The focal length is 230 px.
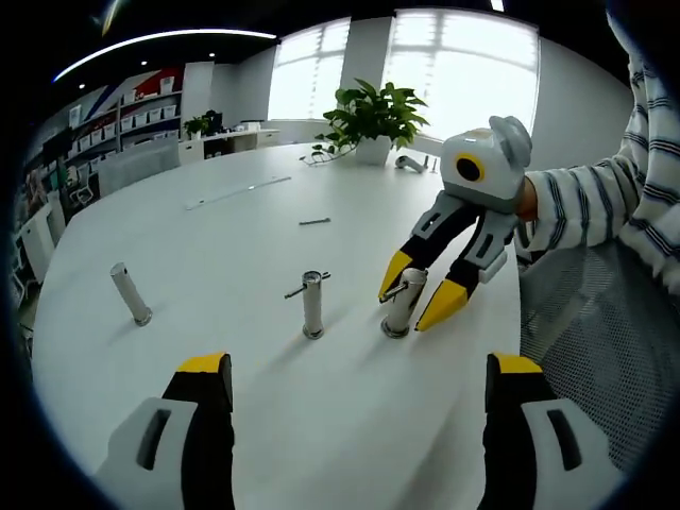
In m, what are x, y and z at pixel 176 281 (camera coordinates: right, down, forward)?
(-0.209, 0.024, 0.204)

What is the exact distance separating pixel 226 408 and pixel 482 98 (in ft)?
8.863

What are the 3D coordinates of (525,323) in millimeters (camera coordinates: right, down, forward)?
(230, 86, 233)

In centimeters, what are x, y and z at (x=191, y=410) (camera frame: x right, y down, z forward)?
(-11.9, 10.9, 10.3)

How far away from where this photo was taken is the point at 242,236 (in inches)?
11.77

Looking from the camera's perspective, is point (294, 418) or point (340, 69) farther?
point (340, 69)

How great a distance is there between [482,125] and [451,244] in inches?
90.14

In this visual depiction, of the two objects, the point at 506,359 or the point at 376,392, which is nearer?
the point at 506,359

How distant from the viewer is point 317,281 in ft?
0.491

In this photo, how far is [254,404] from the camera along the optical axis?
0.124 metres

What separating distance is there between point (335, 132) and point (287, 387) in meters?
0.836

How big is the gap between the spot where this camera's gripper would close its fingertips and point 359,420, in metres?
0.054

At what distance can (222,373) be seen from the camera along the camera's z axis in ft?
0.241

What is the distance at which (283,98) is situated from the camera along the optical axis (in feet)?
9.834

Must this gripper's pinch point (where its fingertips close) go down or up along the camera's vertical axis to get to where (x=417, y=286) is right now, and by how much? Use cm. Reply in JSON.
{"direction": "up", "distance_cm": 3.9}

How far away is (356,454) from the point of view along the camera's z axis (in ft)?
0.348

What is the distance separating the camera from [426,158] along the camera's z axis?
100.8 cm

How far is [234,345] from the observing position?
160mm

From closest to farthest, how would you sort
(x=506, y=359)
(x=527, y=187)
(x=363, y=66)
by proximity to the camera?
1. (x=506, y=359)
2. (x=527, y=187)
3. (x=363, y=66)

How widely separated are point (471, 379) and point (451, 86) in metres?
2.669

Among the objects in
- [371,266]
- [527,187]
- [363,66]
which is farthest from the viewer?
[363,66]

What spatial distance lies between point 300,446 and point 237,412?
0.163 ft

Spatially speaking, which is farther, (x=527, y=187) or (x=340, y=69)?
(x=340, y=69)

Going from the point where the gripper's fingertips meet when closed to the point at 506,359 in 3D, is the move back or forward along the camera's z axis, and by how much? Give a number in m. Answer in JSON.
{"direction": "back", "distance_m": 0.031}

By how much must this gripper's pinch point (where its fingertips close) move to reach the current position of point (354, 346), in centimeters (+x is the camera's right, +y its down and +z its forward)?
(-0.4, 1.5, 6.6)

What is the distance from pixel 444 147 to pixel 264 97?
455.6cm

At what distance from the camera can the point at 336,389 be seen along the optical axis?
0.147 meters
